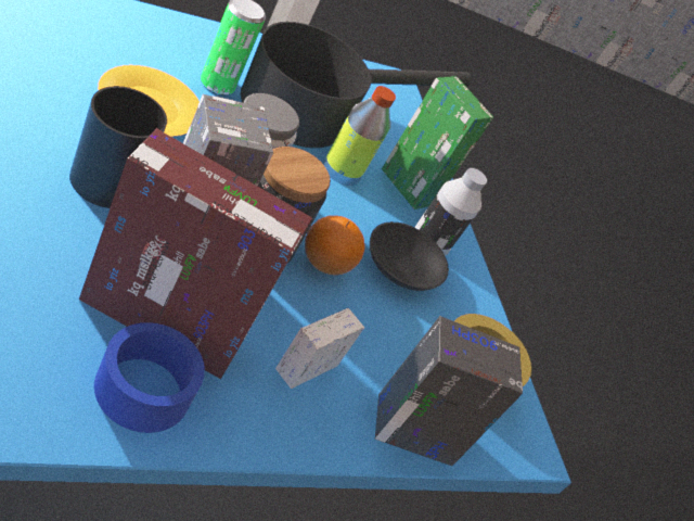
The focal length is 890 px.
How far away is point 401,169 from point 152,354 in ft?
1.712

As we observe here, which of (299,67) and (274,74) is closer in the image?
(274,74)

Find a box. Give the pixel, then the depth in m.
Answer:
(436, 141), 1.235 m

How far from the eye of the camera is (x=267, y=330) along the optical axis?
1019 millimetres

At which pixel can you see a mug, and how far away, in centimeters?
[111, 144], 97.6 centimeters

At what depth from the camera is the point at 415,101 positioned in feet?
4.915

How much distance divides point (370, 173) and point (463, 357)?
47.2 cm

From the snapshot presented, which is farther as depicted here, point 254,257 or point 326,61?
point 326,61

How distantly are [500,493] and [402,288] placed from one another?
1180 millimetres

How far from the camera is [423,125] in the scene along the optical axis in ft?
4.090

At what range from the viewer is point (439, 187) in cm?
128.1

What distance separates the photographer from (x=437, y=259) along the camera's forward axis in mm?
1205

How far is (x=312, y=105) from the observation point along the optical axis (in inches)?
48.24

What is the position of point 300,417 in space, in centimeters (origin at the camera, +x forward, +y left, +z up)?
(95.7, 4.9, -16.8)

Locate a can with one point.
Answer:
(232, 47)

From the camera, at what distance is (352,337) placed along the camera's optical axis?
97.8 cm

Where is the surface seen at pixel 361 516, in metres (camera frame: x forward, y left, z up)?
(1.965, -0.032, -0.562)

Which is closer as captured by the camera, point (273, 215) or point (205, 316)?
point (273, 215)

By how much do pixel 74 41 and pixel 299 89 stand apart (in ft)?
1.038

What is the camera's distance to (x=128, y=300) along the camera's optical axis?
91.4cm
